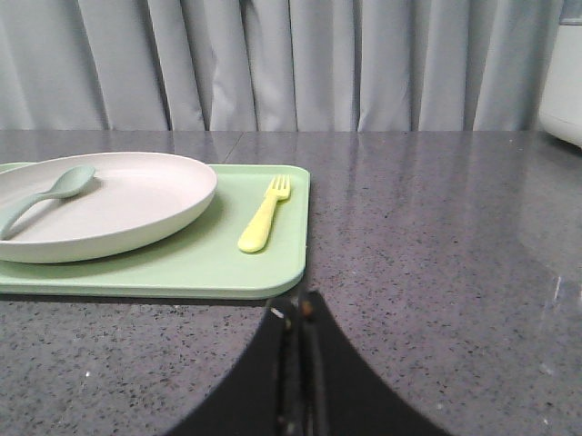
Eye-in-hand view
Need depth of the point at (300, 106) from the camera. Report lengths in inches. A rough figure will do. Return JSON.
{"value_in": 29}
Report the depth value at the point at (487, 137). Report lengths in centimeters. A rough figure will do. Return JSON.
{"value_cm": 69}
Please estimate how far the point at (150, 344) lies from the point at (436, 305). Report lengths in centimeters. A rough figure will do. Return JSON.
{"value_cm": 18}
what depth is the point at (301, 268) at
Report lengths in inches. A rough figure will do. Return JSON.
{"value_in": 12}
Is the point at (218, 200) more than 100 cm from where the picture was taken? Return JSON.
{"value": false}
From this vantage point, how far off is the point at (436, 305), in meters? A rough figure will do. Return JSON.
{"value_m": 0.29}
